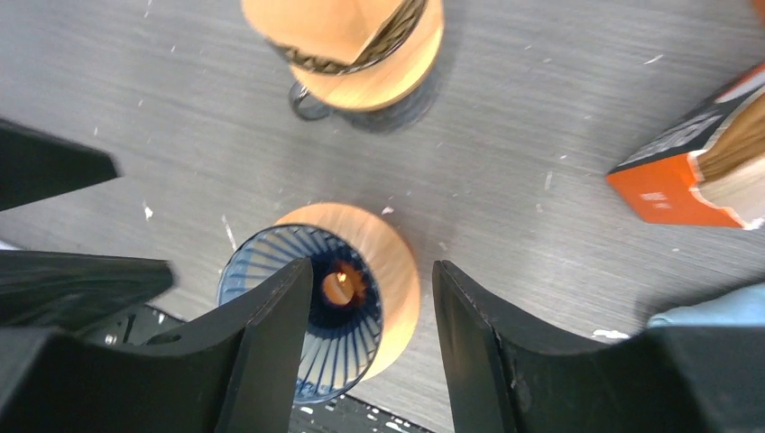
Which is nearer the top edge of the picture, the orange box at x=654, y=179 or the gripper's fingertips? the orange box at x=654, y=179
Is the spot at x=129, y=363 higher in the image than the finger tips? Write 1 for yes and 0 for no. 0
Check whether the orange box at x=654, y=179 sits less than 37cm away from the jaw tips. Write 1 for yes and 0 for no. 1
